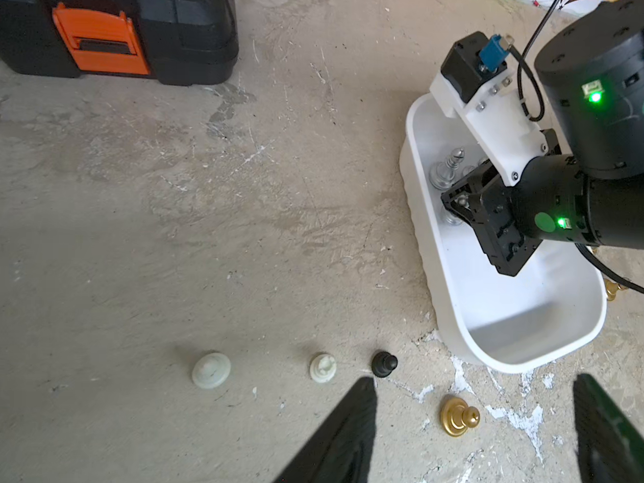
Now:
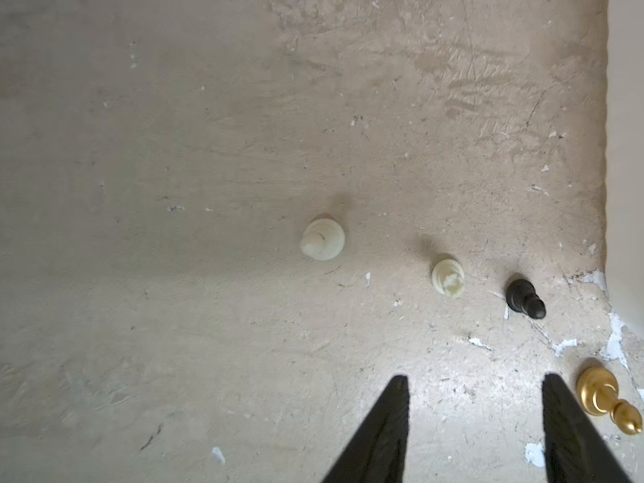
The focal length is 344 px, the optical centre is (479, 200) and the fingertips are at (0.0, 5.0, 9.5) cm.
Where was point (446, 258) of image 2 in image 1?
[319, 354]
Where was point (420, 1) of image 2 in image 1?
[273, 187]
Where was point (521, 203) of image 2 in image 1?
[370, 299]
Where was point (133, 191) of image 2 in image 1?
[12, 384]
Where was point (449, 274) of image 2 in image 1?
[322, 362]
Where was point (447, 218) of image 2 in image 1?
[315, 325]
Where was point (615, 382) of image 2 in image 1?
[465, 404]
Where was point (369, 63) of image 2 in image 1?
[238, 233]
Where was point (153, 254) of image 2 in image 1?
[30, 438]
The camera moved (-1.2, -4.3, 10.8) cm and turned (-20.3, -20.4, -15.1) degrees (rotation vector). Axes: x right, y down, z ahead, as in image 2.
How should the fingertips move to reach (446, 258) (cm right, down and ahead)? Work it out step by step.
Same point in image 1: (319, 354)
Lens distortion: small, but non-square pixels can throw off triangulation
Depth by eye ≈ 19.1 cm
Right of the camera ≈ -1.8 cm
Down from the camera ≈ 3.0 cm
From the fingertips = (right, down, depth) − fingertips = (-1.8, 3.0, 19.1) − (0.0, 5.0, 9.5) = (-1.8, -2.0, 9.6) cm
Would closing now pinch that exact spot? no
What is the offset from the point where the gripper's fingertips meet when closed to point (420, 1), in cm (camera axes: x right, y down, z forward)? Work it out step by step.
Same point in image 1: (273, 187)
Lens distortion: small, but non-square pixels can throw off triangulation
Depth by eye ≈ 19.1 cm
Right of the camera ≈ -3.3 cm
Down from the camera ≈ -10.4 cm
From the fingertips = (right, down, depth) − fingertips = (-3.3, -10.4, 19.1) − (0.0, 5.0, 9.5) = (-3.3, -15.4, 9.6) cm
Would closing now pinch that exact spot? no
